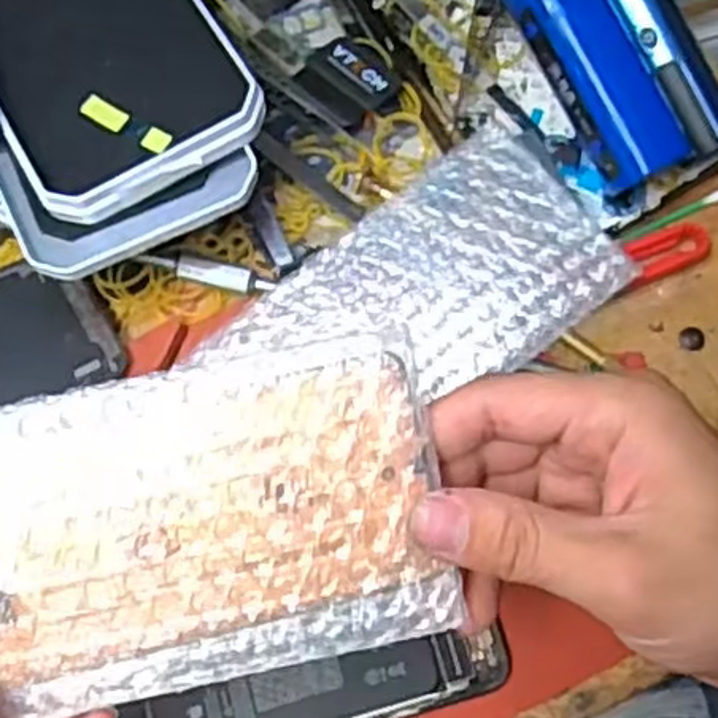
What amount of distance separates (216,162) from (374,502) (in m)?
0.170

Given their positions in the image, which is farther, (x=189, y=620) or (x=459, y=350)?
(x=459, y=350)

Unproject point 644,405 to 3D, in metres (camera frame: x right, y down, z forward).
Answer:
(0.080, 0.013, 0.265)

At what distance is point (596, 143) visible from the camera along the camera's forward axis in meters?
0.413

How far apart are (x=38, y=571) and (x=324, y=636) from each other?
0.274ft

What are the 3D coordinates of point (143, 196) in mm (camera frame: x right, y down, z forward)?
(-83, -62, 380)

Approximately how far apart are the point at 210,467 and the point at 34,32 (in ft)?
0.780

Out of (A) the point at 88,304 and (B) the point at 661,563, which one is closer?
(B) the point at 661,563

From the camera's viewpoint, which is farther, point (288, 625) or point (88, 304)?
point (88, 304)

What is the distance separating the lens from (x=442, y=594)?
11.16 inches

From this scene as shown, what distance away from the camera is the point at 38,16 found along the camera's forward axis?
0.420 metres

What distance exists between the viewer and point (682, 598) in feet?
0.816

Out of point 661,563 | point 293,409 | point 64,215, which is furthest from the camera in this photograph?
point 64,215

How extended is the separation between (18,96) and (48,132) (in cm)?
2.3

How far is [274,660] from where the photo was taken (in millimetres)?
281

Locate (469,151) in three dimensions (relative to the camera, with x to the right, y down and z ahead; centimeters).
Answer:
(4.7, -8.7, 40.9)

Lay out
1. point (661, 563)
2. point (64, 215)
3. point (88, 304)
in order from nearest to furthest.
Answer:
point (661, 563) → point (64, 215) → point (88, 304)

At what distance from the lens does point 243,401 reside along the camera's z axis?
0.274m

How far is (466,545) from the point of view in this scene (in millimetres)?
269

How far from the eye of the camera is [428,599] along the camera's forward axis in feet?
0.929

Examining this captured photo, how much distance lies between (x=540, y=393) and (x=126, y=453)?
11.9 cm

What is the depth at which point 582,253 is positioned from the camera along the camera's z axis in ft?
1.275

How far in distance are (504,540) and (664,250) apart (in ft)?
0.673
